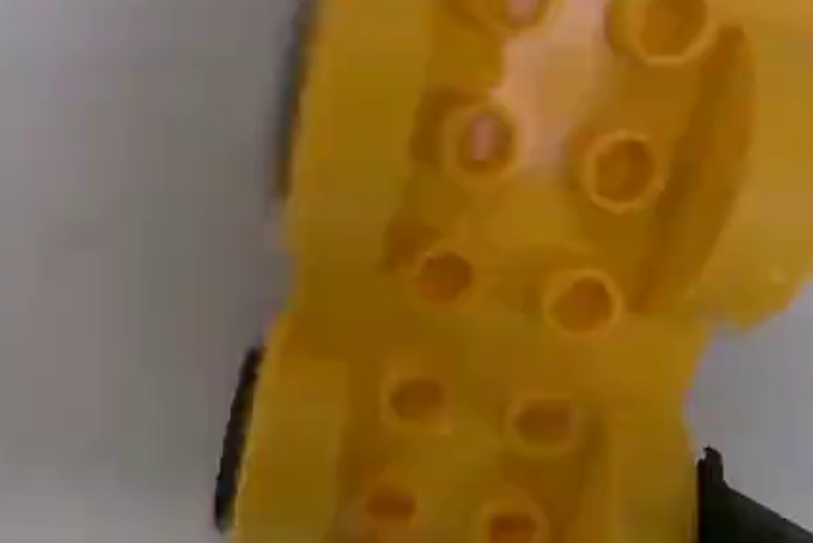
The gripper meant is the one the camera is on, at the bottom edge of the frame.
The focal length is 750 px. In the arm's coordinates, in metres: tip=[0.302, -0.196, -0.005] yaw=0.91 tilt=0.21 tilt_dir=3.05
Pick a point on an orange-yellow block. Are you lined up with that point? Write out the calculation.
Orange-yellow block: pixel (575, 141)
Going straight down, the gripper lands at: (319, 528)
Offset right in the image ~ 0.027 m
Offset up in the image ~ 0.050 m
Image right, in the arm's axes = (cos(yaw), sin(yaw)) = (cos(0.91), sin(0.91)) = (0.614, 0.790)
Image up, in the arm's axes = (-sin(yaw), cos(yaw)) = (-0.790, 0.614)
Move = offset right * image right + offset up * image up = 0.027 * (0.614, 0.790) + 0.050 * (-0.790, 0.614) = (-0.023, 0.052) m
New position = tip + move = (0.302, -0.196) + (-0.023, 0.052) = (0.279, -0.144) m
Distance to move = sqrt((-0.023)**2 + 0.052**2) = 0.057 m
Lined up (within 0.02 m)? 0.057 >= 0.02, so no
